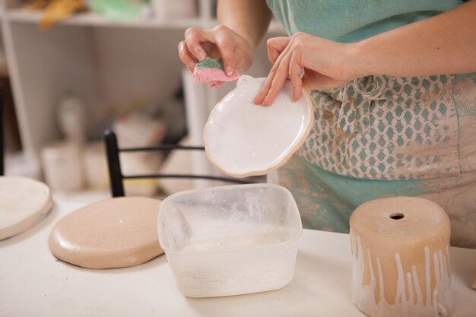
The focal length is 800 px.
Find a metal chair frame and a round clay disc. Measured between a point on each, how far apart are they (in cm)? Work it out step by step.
Metal chair frame: pixel (119, 175), depth ≈ 136.0 cm
Round clay disc: pixel (108, 233), depth ≈ 115.0 cm
Gap in the image plane ≈ 8.0 cm
Depth gap = 136.0 − 115.0 = 21.0 cm
Distance = √(gap in the image plane² + depth gap²) = √(8.0² + 21.0²) = 22.5 cm
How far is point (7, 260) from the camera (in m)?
1.142
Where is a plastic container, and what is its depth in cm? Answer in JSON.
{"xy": [230, 239], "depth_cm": 115.3}
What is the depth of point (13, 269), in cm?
112.0
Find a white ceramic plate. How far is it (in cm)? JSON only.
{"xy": [255, 129], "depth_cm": 107.6}
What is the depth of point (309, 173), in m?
1.242
